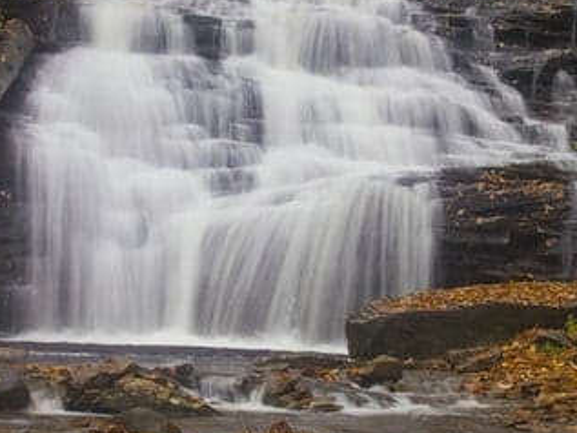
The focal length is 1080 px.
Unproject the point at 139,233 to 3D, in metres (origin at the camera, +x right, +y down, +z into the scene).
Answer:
(-1.73, 0.20, 12.71)

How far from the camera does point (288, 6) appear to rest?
18.1 metres

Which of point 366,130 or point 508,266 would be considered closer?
point 508,266

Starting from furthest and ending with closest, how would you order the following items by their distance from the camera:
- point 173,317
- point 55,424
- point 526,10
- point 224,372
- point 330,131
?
point 526,10 → point 330,131 → point 173,317 → point 224,372 → point 55,424

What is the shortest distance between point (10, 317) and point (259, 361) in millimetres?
3184

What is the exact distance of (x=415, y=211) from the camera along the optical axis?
12504 millimetres

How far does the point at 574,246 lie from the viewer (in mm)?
12249

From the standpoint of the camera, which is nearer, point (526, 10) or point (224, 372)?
point (224, 372)

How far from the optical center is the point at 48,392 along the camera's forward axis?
8311 mm

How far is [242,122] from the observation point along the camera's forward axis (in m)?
14.9

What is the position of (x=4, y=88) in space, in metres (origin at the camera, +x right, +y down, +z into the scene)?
(-3.54, -1.60, 13.69)

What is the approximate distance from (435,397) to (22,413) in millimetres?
3398

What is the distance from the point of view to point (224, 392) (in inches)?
348

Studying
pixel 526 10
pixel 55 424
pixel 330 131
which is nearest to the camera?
pixel 55 424

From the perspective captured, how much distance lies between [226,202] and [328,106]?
322 centimetres

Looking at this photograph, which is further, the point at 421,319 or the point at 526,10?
the point at 526,10

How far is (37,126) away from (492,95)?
6931 mm

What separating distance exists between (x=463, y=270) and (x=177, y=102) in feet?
16.3

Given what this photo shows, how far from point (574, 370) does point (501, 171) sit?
3.93 metres

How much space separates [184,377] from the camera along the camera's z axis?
9047mm

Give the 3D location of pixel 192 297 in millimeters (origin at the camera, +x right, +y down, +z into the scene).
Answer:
(-1065, 896, 12129)

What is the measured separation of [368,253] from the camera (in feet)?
40.3

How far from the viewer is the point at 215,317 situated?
12.0 meters
